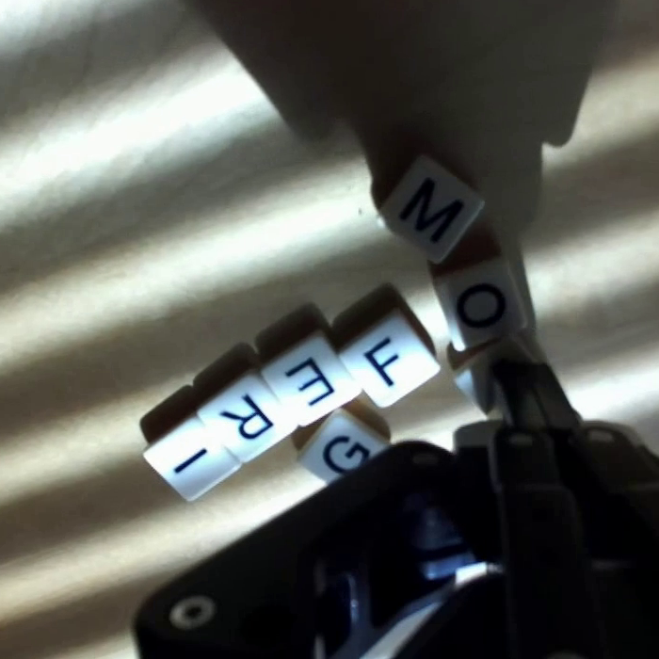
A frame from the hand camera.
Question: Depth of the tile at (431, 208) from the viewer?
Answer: About 6.1 inches.

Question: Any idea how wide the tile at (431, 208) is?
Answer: Approximately 0.7 inches.

